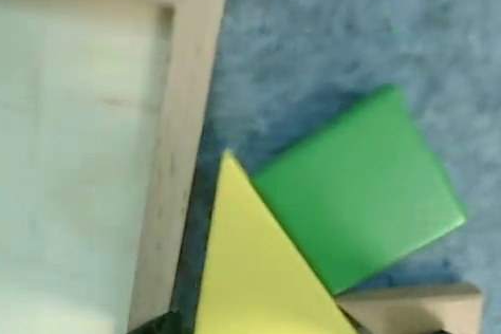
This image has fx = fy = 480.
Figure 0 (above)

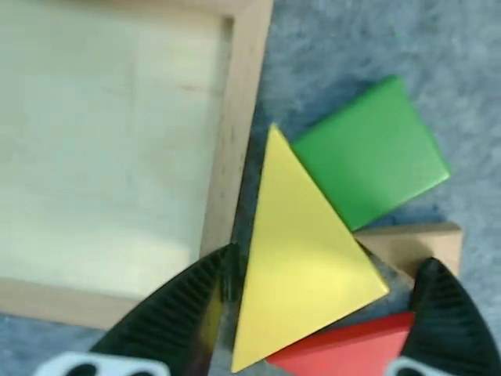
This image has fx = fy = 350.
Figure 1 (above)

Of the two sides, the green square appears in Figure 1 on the right.
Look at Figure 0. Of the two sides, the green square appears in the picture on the right.
